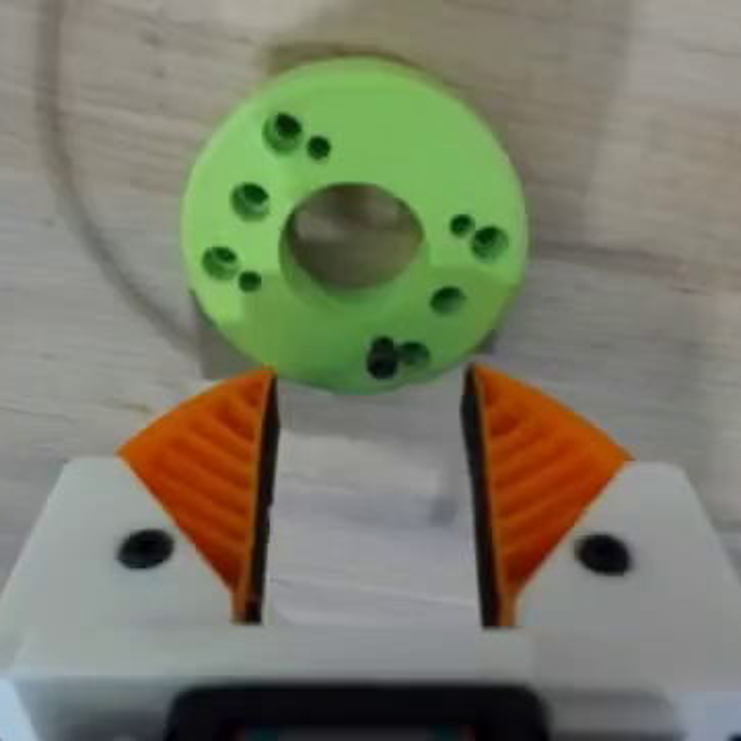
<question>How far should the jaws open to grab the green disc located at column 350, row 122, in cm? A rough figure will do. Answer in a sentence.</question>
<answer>I'd say 9 centimetres.</answer>
